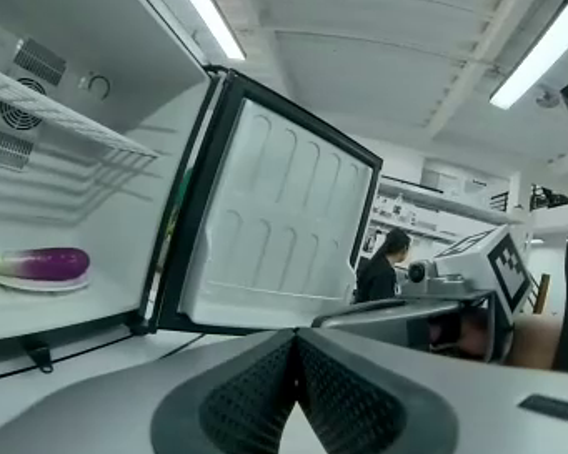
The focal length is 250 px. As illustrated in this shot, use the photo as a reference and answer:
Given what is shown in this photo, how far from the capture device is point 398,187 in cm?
317.6

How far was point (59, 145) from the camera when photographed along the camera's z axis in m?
0.357

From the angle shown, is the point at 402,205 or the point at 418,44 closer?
the point at 418,44

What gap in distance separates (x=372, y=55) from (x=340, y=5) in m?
0.673

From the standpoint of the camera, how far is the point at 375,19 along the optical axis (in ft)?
5.581

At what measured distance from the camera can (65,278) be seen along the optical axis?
1.103ft

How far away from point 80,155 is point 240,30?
260.9 cm

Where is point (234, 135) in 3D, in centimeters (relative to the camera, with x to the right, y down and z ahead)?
(-8.5, -15.4, 40.3)

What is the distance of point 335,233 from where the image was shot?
55.4 centimetres

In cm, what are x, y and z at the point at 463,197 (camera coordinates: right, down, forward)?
(250.2, -38.4, 303.4)

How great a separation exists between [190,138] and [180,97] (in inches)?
3.41

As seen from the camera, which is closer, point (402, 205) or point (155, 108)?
point (155, 108)

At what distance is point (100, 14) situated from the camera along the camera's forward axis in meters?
0.230

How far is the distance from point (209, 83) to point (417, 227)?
336.7cm

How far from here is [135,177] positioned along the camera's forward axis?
0.410m

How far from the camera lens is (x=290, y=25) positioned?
2074mm

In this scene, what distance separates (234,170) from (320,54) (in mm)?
2721

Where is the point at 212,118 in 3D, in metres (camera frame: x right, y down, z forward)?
(-0.121, -0.180, 0.391)

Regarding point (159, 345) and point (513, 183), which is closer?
point (159, 345)

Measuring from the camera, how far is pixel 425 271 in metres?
0.207

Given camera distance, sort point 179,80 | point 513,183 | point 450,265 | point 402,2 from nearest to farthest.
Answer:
point 450,265
point 179,80
point 402,2
point 513,183

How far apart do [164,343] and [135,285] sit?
0.370 ft

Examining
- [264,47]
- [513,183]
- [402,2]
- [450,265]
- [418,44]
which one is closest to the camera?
[450,265]
